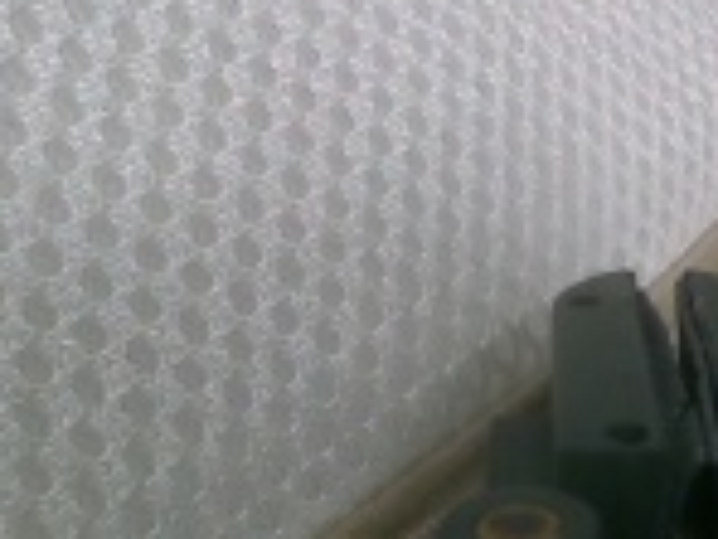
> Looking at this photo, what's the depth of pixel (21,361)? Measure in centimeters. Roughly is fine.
9 cm
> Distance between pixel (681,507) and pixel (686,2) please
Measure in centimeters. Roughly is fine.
8 cm
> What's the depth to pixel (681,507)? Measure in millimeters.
81 mm
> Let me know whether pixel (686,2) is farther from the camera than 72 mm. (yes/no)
yes
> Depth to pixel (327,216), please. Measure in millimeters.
104 mm
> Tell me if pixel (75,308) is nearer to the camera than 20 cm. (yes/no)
yes
